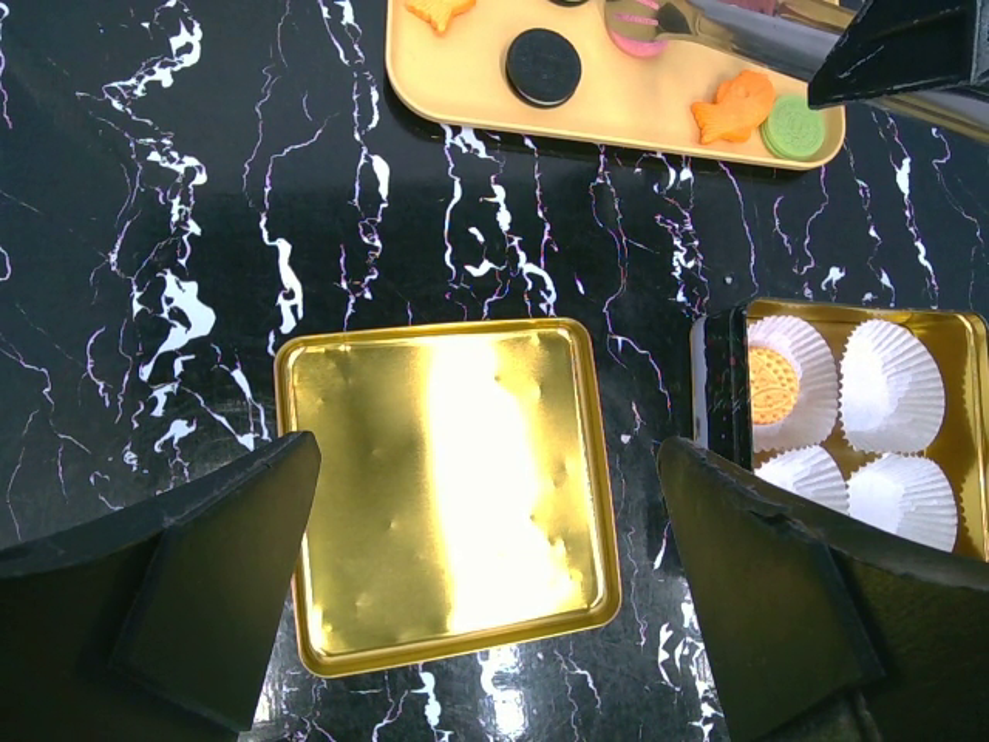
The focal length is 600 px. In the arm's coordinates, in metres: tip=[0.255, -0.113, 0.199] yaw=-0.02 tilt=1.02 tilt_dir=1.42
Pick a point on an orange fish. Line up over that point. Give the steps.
Orange fish: at (744, 101)
Where the gripper would land: (416, 457)
Offset right in the image ~ 0.199 m
Offset up in the image ~ 0.228 m
Image right, in the arm's axes = (cos(yaw), sin(yaw)) = (cos(-0.02), sin(-0.02)) = (1.000, -0.020)
Image up, in the arm's axes = (-sin(yaw), cos(yaw)) = (0.020, 1.000)
Move = offset right * image right + offset up * image up = 0.199 * (1.000, -0.020) + 0.228 * (0.020, 1.000) = (0.204, 0.224) m
Goal = tip + move = (0.255, -0.113) + (0.204, 0.224) = (0.459, 0.111) m
Length of the move = sqrt(0.204**2 + 0.224**2) = 0.303 m
Lined up already (within 0.02 m)? 0.303 >= 0.02, so no
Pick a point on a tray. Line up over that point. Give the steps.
Tray: at (461, 532)
Where the gripper would land: (416, 457)
Offset right in the image ~ 0.026 m
Offset up in the image ~ -0.041 m
Image right, in the arm's axes = (cos(yaw), sin(yaw)) = (cos(-0.02), sin(-0.02)) = (1.000, -0.020)
Image up, in the arm's axes = (-sin(yaw), cos(yaw)) = (0.020, 1.000)
Move = offset right * image right + offset up * image up = 0.026 * (1.000, -0.020) + (-0.041) * (0.020, 1.000) = (0.025, -0.042) m
Goal = tip + move = (0.255, -0.113) + (0.025, -0.042) = (0.280, -0.155) m
Length of the move = sqrt(0.025**2 + (-0.042)**2) = 0.049 m
Lined up already (within 0.02 m)? 0.049 >= 0.02, so no
